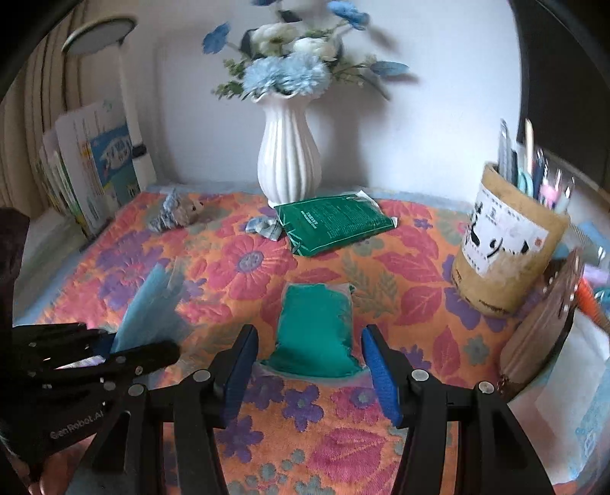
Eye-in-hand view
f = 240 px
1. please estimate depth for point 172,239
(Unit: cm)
Maybe 28.9 centimetres.
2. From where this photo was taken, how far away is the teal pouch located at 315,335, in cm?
Roughly 10.8 centimetres from the viewpoint.
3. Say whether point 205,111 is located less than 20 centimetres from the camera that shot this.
no
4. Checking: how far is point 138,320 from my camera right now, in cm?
Looks like 11.4 centimetres.
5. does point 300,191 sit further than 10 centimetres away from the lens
yes
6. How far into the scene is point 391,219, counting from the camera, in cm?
About 28.2 centimetres.
